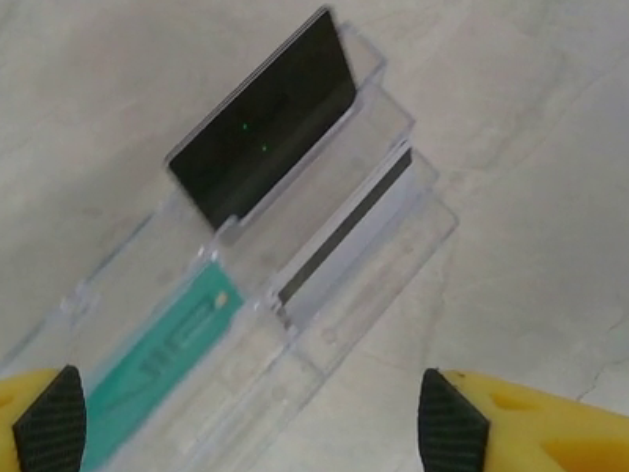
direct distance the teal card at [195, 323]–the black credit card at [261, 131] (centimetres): 7.4
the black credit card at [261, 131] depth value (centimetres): 22.8
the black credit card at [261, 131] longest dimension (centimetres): 8.1
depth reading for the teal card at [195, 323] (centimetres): 22.5
